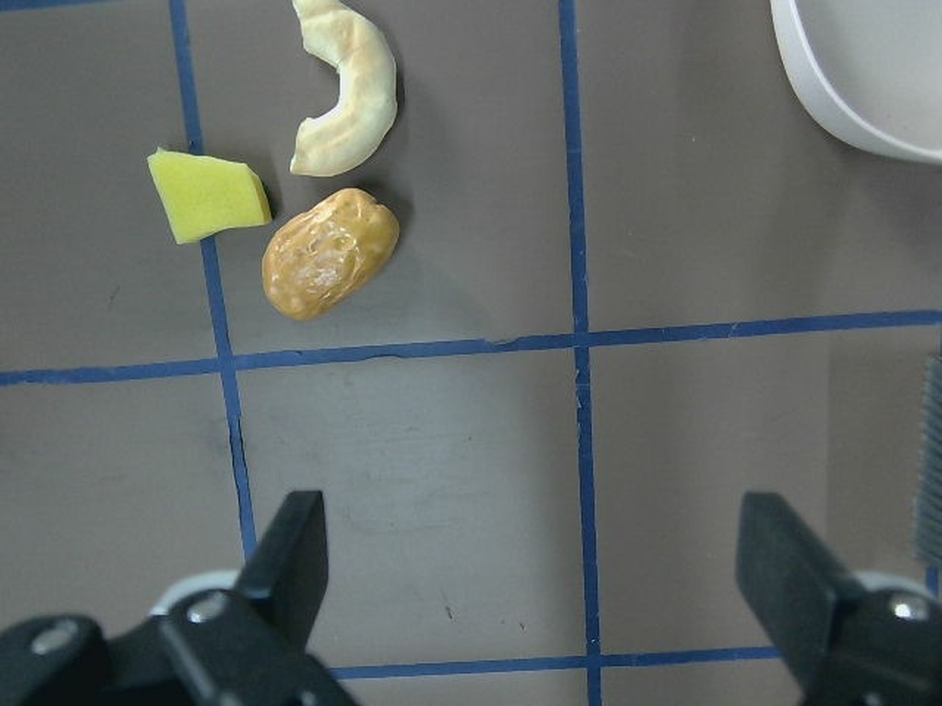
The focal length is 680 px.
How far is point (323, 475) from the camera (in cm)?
46.6
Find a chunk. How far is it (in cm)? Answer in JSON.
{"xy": [328, 253], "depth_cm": 39.8}
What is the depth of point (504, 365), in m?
0.454
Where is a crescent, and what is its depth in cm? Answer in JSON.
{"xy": [346, 91], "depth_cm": 40.3}
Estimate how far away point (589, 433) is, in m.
0.458
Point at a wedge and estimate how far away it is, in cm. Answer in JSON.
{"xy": [211, 194], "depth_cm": 41.4}
